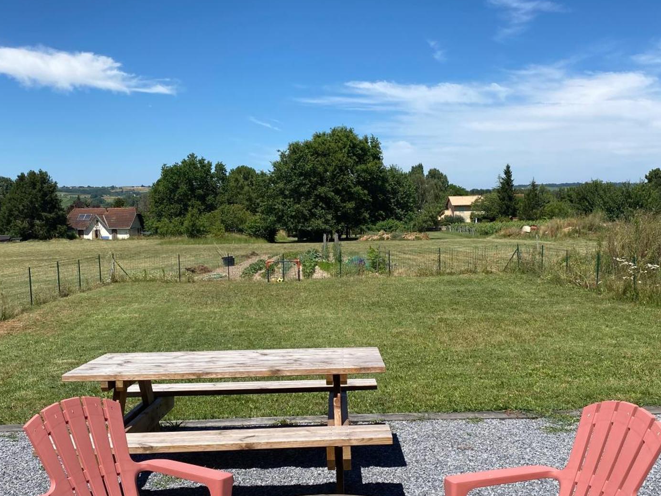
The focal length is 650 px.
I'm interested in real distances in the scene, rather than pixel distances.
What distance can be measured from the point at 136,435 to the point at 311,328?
23.2 ft

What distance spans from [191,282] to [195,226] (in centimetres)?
3759

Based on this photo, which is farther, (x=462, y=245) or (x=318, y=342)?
(x=462, y=245)

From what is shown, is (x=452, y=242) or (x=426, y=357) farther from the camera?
(x=452, y=242)

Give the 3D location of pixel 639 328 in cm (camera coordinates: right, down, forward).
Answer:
(506, 131, 1049)

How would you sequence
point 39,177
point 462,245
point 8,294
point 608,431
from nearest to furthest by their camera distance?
1. point 608,431
2. point 8,294
3. point 462,245
4. point 39,177

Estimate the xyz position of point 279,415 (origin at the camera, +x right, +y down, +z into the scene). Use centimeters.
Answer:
(-48, 158, 608)

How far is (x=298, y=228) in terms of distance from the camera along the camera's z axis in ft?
194

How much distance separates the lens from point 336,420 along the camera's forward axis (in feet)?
15.6

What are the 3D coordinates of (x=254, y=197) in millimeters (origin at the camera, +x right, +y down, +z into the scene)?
(-8965, -5952, 77876)

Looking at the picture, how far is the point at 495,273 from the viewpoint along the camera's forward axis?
64.9ft

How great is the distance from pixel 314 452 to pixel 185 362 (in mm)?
1324

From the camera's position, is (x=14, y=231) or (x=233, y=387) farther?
(x=14, y=231)

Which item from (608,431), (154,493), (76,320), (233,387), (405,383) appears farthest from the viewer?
(76,320)

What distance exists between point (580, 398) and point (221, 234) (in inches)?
1902

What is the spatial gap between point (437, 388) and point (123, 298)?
35.9 feet

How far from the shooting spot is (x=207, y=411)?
635cm

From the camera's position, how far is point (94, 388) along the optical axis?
7.45 m

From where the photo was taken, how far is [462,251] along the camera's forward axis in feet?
109

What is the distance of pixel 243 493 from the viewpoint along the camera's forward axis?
447cm

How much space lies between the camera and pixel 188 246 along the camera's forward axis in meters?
46.6

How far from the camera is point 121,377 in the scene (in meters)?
4.46

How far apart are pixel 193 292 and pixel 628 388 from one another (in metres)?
12.4
